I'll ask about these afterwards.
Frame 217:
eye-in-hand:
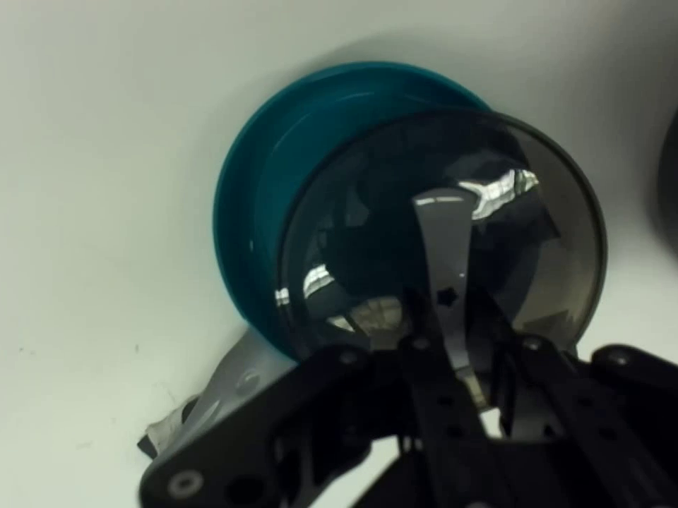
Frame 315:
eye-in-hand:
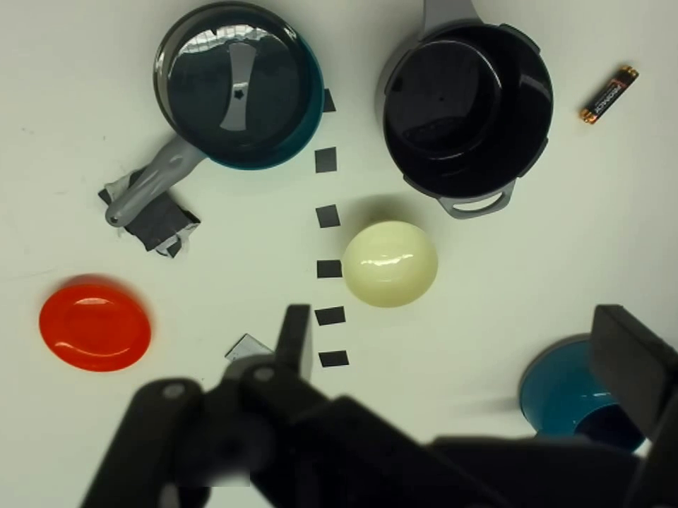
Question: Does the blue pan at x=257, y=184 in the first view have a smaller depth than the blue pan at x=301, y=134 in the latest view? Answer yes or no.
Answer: Yes

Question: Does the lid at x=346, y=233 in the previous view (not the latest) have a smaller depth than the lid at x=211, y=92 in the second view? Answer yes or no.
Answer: Yes

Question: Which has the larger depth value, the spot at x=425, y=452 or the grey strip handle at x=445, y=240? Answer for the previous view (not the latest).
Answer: The grey strip handle at x=445, y=240

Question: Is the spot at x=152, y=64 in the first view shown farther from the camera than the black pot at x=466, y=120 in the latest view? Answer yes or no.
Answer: No

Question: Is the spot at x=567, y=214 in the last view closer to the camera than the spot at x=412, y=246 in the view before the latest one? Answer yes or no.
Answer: No

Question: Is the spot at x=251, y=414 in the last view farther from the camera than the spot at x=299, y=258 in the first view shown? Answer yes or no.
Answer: No

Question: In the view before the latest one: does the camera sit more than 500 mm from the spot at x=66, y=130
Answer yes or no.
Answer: No

